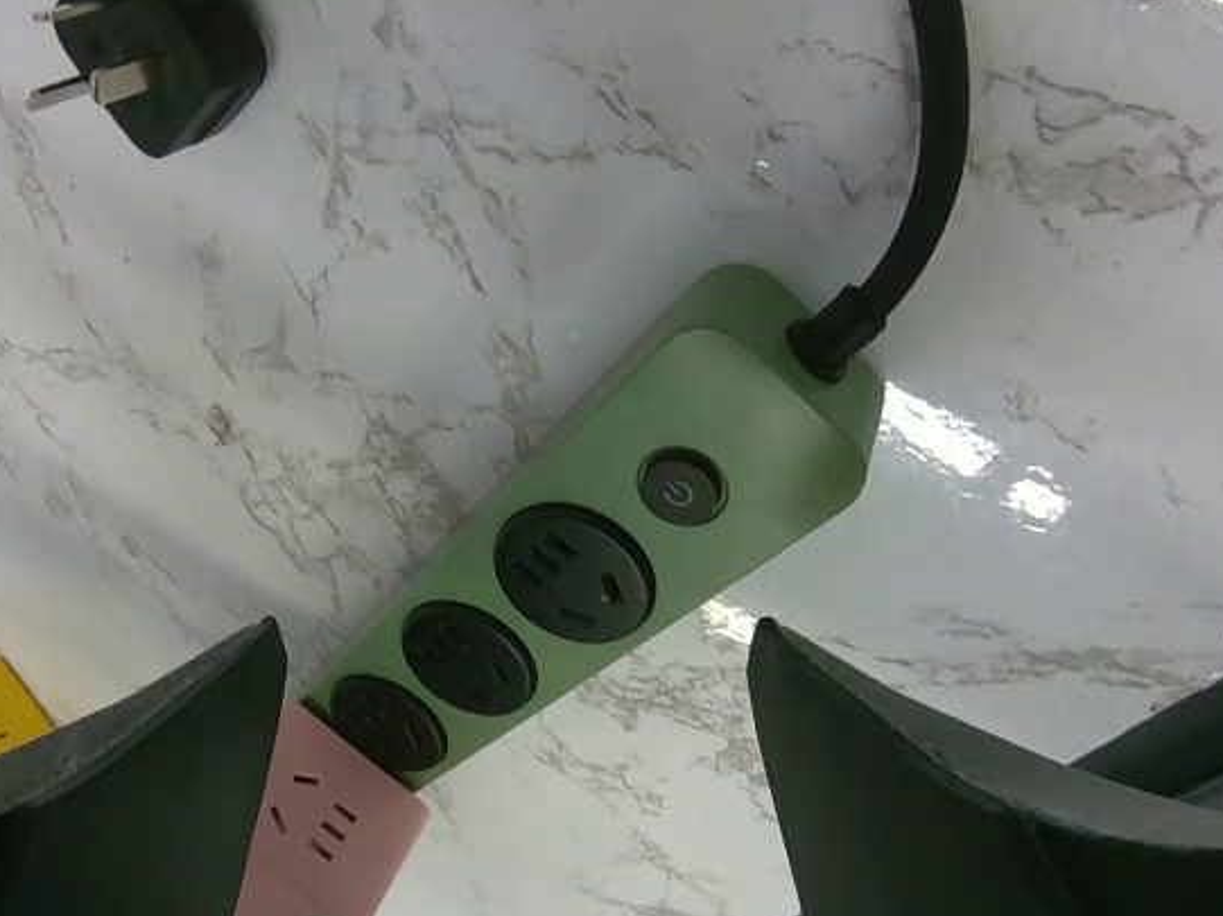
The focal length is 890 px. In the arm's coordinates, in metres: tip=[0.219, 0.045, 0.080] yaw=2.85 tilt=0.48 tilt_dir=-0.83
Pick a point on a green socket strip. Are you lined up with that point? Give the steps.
Green socket strip: pixel (706, 451)
Where the gripper would land: (597, 513)
Offset right in the image ~ 0.020 m
Offset up in the image ~ 0.019 m
Image right, in the arm's axes = (cos(yaw), sin(yaw)) = (cos(2.85), sin(2.85)) = (-0.958, 0.287)
Image up, in the arm's axes = (-sin(yaw), cos(yaw)) = (-0.287, -0.958)
Move = offset right * image right + offset up * image up = 0.020 * (-0.958, 0.287) + 0.019 * (-0.287, -0.958) = (-0.025, -0.012) m
New position = tip + move = (0.219, 0.045) + (-0.025, -0.012) = (0.194, 0.033) m
Length of the move = sqrt((-0.025)**2 + (-0.012)**2) = 0.028 m
Lined up (within 0.02 m)? 0.028 >= 0.02, so no
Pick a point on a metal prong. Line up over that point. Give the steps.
Metal prong: pixel (118, 82)
Where the gripper would land: (597, 513)
Offset right in the image ~ -0.097 m
Offset up in the image ~ 0.075 m
Image right, in the arm's axes = (cos(yaw), sin(yaw)) = (cos(2.85), sin(2.85)) = (-0.958, 0.287)
Image up, in the arm's axes = (-sin(yaw), cos(yaw)) = (-0.287, -0.958)
Move = offset right * image right + offset up * image up = -0.097 * (-0.958, 0.287) + 0.075 * (-0.287, -0.958) = (0.071, -0.100) m
New position = tip + move = (0.219, 0.045) + (0.071, -0.100) = (0.290, -0.055) m
Length of the move = sqrt(0.071**2 + (-0.100)**2) = 0.123 m
Lined up to begin with (within 0.02 m)? 0.123 >= 0.02, so no
